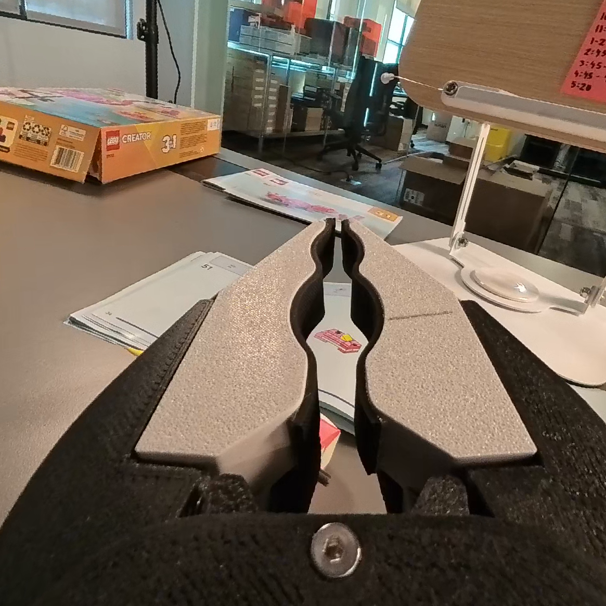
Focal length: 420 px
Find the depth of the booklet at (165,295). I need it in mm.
Looks like 300 mm.
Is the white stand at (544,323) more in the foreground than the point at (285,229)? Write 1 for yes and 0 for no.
1
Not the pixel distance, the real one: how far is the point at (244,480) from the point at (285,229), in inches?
My estimate is 15.4 in.
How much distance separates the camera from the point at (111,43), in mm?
It's 3013 mm away.
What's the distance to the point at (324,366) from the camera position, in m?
I'd estimate 0.237 m.
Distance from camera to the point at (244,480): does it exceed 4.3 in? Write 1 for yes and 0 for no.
0
